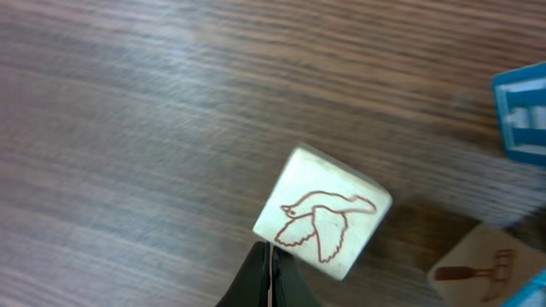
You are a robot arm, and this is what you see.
Input: I wonder if pixel (285,189) is further away from the camera than pixel (262,60). (yes/no)
Output: no
Input: I wonder if pixel (498,60) is further away from the camera than pixel (110,80). (yes/no)
Output: no
Input: I wonder if pixel (496,190) is further away from the camera than pixel (293,263). (yes/no)
Output: yes
Input: Say the depth of pixel (486,159). Report lengths in millimeters. No need to be exact.
Output: 98mm
Input: How far does pixel (498,60) sit from pixel (285,189), in millimeters? No need to be exact.
Output: 87mm
Input: What's the 3D distance pixel (293,263) to pixel (110,80), in millimeters? No need to be exact.
Output: 106mm
